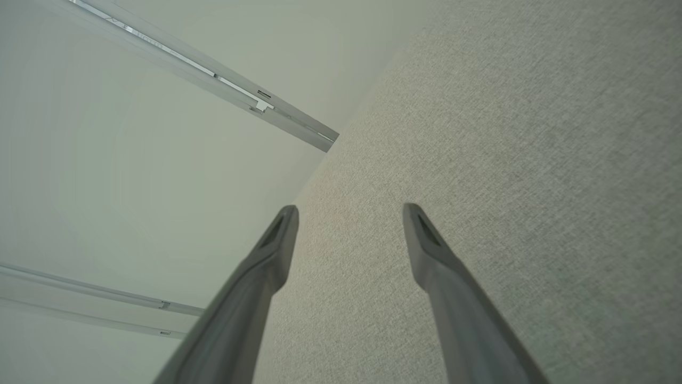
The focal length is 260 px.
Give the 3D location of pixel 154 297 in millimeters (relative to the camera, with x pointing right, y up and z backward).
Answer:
(-778, -440, -1081)

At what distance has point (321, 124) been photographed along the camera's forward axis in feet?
2.535

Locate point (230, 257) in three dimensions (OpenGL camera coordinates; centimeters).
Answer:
(-43.2, -25.6, -102.6)

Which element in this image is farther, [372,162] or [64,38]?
[64,38]

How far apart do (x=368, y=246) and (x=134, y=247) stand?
3.396 ft

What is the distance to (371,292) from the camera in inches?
8.68

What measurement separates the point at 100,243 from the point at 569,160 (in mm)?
1244

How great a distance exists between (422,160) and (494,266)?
107 millimetres

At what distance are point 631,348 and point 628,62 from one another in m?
0.139

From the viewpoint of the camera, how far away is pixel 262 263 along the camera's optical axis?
0.259 feet

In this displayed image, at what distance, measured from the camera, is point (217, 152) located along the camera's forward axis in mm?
774

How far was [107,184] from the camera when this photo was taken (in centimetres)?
77.4

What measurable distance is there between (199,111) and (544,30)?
74.2cm

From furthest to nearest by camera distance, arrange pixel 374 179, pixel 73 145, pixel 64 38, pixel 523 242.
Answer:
1. pixel 73 145
2. pixel 64 38
3. pixel 374 179
4. pixel 523 242

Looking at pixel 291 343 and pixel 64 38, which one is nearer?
pixel 291 343

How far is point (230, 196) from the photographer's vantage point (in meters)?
0.868

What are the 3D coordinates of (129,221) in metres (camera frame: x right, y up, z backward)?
(-0.705, -0.098, -0.859)

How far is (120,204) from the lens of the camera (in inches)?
32.21

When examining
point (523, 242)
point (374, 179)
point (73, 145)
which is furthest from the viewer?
point (73, 145)

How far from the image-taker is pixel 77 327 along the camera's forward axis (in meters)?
0.919

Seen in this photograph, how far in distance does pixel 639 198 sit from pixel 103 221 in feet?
3.889

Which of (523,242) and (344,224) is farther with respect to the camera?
(344,224)

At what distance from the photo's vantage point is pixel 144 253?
3.095ft
